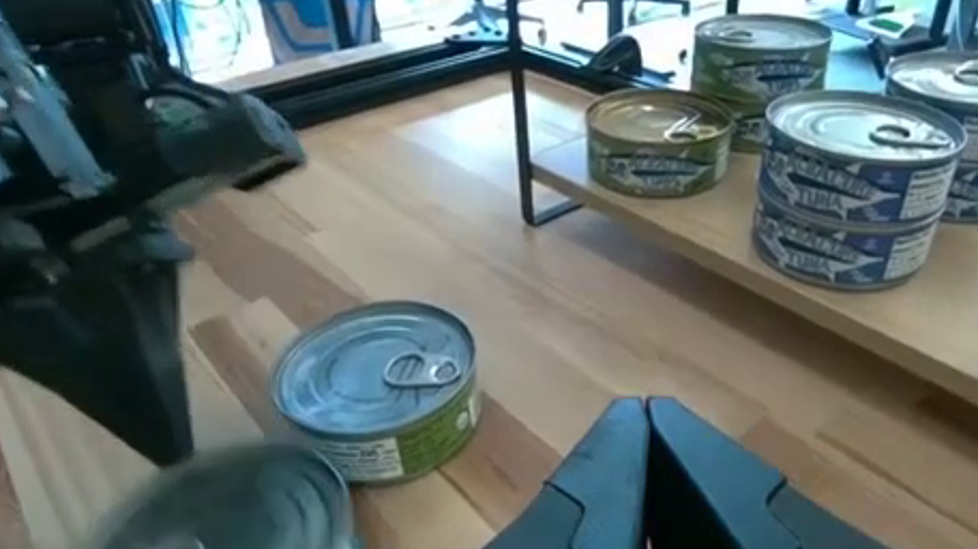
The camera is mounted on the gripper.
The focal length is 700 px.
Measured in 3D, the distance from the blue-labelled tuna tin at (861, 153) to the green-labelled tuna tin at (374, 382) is 22 cm.
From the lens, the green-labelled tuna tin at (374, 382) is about 29 cm away.
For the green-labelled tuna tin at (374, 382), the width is 8 cm.
